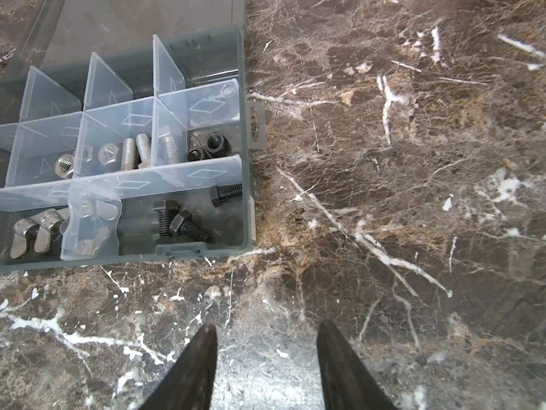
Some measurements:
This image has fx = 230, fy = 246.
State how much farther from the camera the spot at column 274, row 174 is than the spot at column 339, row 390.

15.6 cm.

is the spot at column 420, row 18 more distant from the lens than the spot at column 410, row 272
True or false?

True.

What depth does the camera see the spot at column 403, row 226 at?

19.9 cm.

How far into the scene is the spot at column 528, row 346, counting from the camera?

16.9 cm.

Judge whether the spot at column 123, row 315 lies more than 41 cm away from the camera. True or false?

False.

